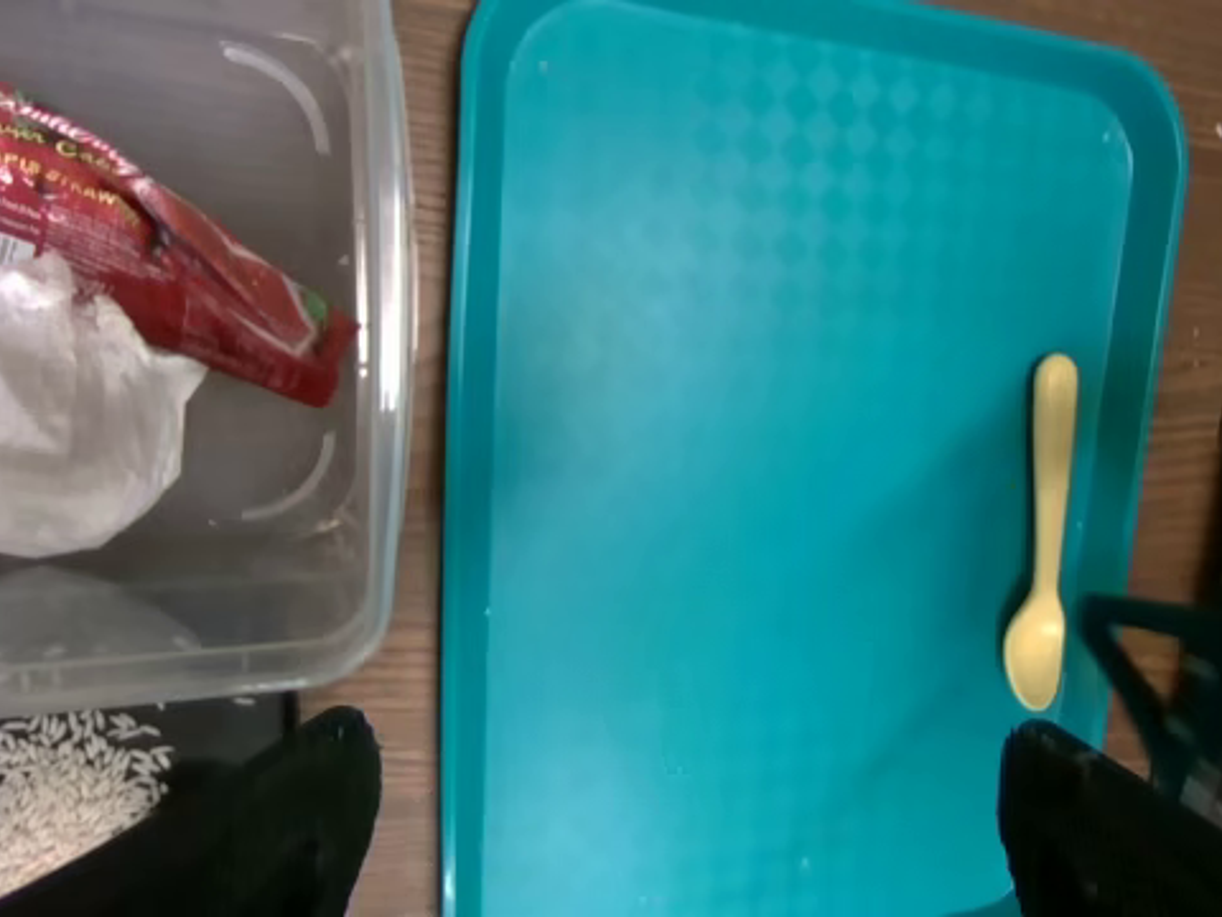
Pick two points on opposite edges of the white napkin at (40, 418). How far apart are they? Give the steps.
Real size ≈ 8.4 cm
Edges: (40, 258), (40, 556)
Size in the image = 556 - 258 = 298 px
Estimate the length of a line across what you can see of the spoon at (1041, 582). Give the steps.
Real size ≈ 15.9 cm
Edges: (1027, 705), (1067, 358)
Size in the image = sqrt((1067 - 1027)^2 + (705 - 358)^2) = 349 px
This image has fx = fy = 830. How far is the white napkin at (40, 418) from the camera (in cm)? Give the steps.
Distance = focal length * real size / size in the image = 830 * 8.4 / 298 = 23.4 cm
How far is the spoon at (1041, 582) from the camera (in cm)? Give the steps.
Distance = focal length * real size / size in the image = 830 * 15.9 / 349 = 37.8 cm
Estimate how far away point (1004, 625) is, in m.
0.382
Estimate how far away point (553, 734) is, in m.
0.322
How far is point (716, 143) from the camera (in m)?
0.305
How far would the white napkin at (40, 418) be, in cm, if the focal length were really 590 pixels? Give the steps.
Distance = focal length * real size / size in the image = 590 * 8.4 / 298 = 16.6 cm
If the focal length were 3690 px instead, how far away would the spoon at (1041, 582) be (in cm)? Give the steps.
Distance = focal length * real size / size in the image = 3690 * 15.9 / 349 = 168.1 cm
